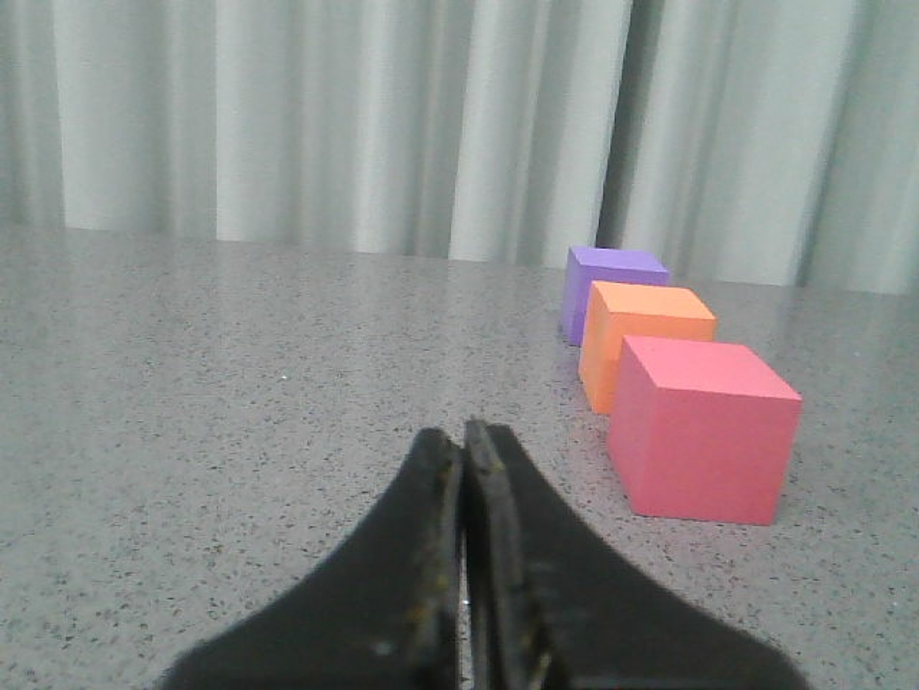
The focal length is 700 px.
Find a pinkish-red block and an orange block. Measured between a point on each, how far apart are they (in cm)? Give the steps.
Pinkish-red block: at (704, 420), depth: about 28.9 cm
Orange block: at (623, 309), depth: about 38.2 cm
Offset in the image plane: about 4.7 cm
Depth offset = 38.2 - 28.9 = 9.3 cm
Distance = sqrt(offset in the image plane^2 + depth offset^2) = sqrt(4.7^2 + 9.3^2) = 10.4 cm
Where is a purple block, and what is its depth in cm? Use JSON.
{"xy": [592, 265], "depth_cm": 48.3}
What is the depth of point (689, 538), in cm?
29.1
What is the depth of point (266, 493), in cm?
29.5
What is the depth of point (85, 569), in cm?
24.3
